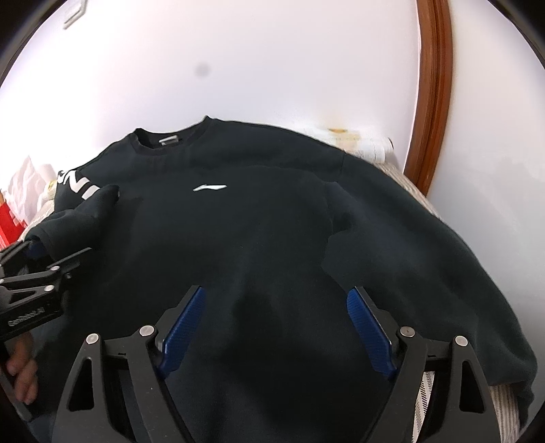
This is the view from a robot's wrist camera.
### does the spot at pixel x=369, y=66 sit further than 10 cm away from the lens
Yep

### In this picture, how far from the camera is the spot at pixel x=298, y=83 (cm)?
About 30.0 cm

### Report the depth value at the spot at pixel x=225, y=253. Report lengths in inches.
About 7.1 in

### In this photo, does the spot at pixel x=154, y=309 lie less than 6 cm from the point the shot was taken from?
Nope

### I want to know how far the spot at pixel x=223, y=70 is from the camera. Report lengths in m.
About 0.278 m

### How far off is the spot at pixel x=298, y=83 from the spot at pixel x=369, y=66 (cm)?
About 14.1 cm

